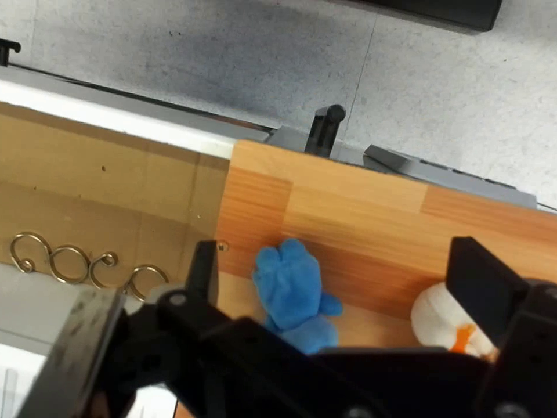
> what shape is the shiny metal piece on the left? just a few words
a row of curly loops
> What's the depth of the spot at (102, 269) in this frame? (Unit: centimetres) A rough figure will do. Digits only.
36
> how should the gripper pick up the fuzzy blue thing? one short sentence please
close gently around its middle and lift it straight up, since it looks soft and squishy.
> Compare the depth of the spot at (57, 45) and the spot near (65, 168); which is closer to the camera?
spot near (65, 168)
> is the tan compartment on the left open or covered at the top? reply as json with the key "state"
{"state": "open"}
